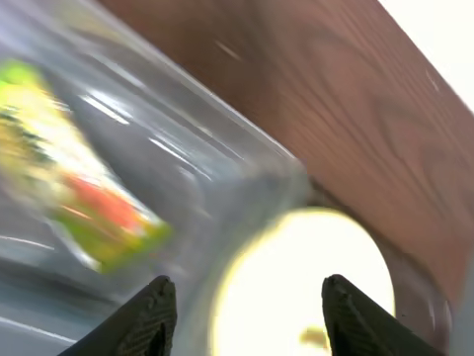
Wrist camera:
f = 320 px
the snack wrapper at (51,163) L/R: left
